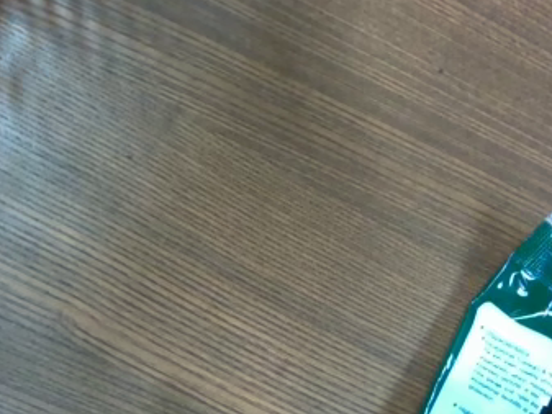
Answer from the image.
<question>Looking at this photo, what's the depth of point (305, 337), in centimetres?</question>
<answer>About 21.6 cm from the camera.</answer>
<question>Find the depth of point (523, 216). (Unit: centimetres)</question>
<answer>The depth is 24.0 cm.</answer>
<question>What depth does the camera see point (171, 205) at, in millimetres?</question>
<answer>Somewhere near 214 mm.</answer>
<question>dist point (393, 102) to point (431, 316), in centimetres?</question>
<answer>Somewhere around 9.4 cm.</answer>
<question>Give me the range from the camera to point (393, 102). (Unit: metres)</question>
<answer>Depth: 0.236 m.</answer>
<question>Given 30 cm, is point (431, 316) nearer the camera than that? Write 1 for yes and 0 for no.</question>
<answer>1</answer>
